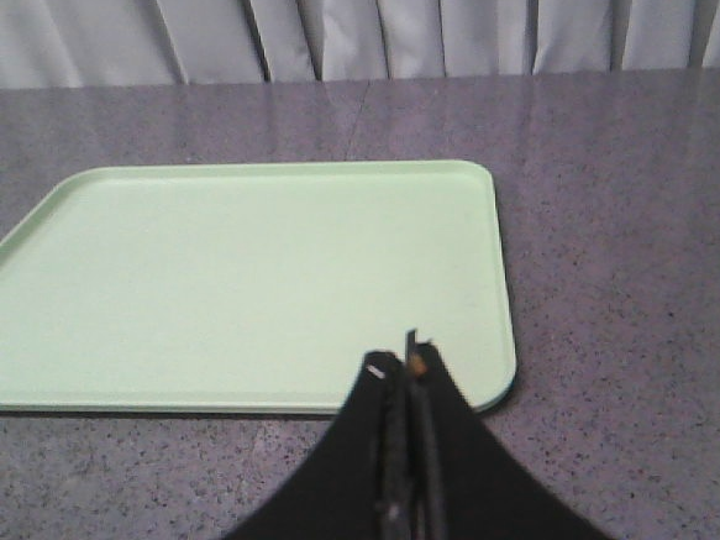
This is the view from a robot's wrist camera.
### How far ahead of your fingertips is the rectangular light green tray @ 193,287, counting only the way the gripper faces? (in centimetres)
27.3 centimeters

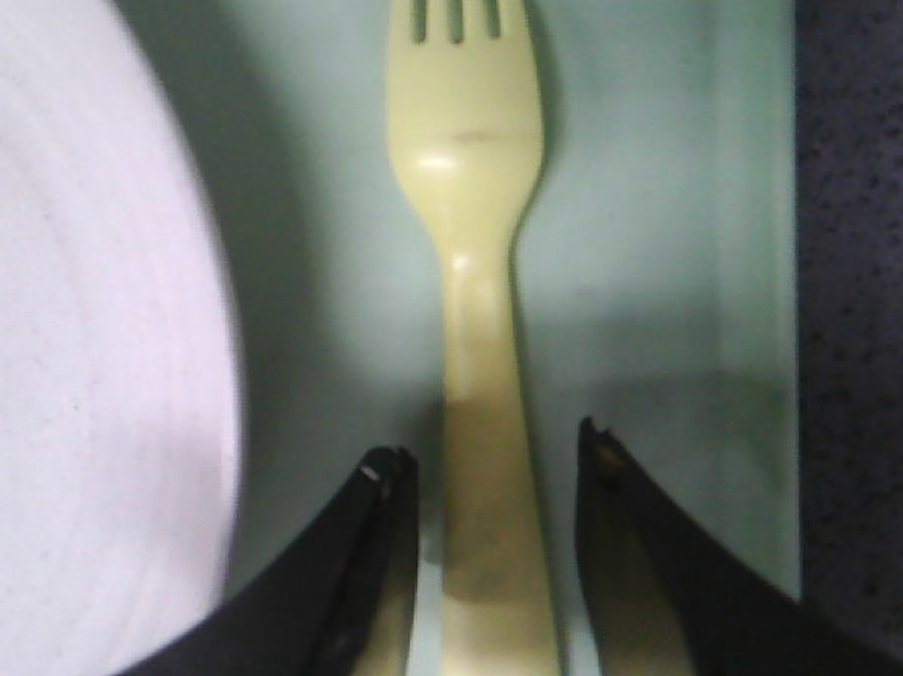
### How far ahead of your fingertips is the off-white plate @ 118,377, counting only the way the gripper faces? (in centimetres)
1.9 centimeters

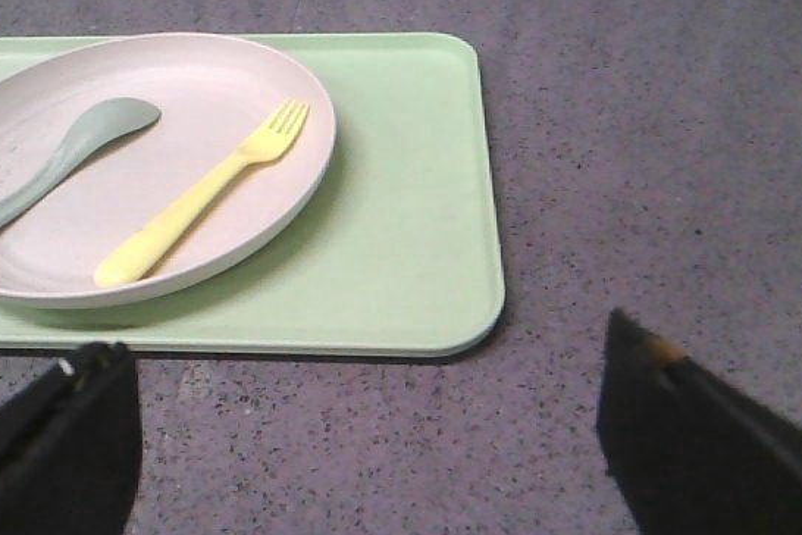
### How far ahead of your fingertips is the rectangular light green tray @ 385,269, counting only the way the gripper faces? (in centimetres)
21.2 centimeters

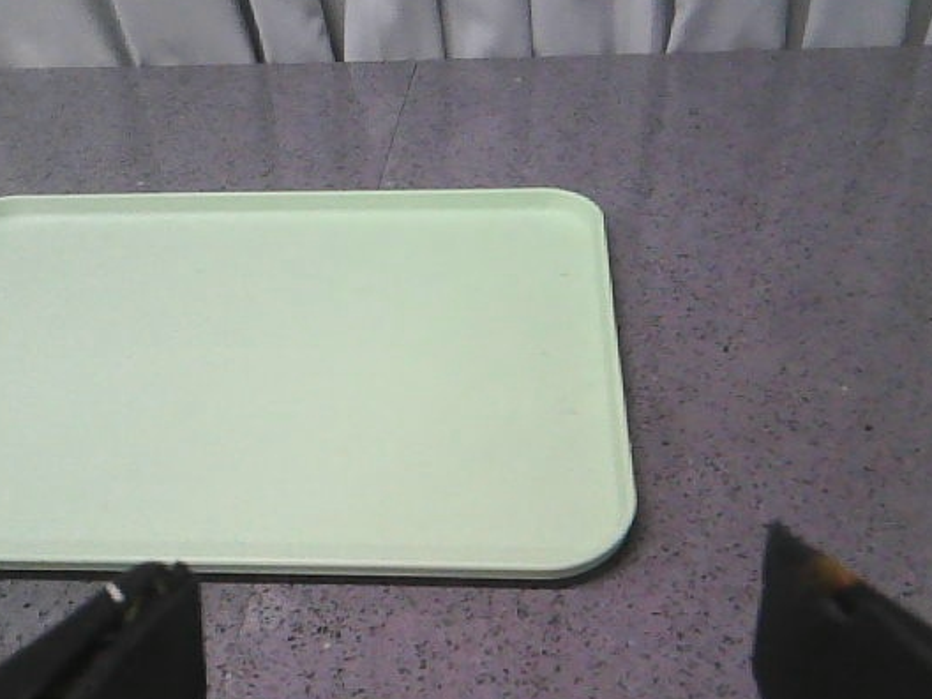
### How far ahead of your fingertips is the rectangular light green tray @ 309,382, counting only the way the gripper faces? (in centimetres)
26.4 centimeters

